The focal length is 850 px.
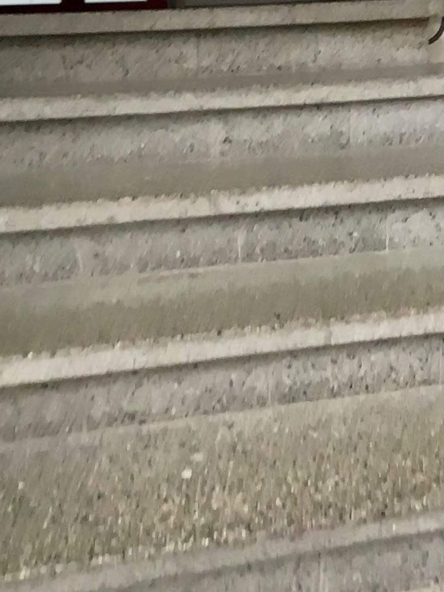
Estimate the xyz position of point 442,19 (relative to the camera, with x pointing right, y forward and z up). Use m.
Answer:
(0.56, 2.11, 0.71)

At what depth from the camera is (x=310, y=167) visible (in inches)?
70.4

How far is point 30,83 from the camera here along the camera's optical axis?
6.44ft

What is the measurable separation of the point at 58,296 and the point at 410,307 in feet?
2.11

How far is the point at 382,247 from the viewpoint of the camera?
170 cm

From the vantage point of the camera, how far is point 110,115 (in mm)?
1857

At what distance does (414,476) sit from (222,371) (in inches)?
13.6

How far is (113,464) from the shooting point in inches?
52.8

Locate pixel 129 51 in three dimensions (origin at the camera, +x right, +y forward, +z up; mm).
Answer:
(-230, 2107, 609)

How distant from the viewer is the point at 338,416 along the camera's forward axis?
4.73 ft

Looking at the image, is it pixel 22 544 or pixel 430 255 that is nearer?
pixel 22 544

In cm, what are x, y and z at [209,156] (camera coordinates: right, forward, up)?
(-3, 183, 30)

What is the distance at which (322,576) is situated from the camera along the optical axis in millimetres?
1217

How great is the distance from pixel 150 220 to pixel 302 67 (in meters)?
0.76

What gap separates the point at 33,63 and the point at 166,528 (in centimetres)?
128

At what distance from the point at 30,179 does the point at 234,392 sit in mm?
685

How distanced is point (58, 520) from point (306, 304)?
0.55 m

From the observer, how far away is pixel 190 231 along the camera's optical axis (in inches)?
64.3

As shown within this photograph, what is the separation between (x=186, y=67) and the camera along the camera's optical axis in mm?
2085
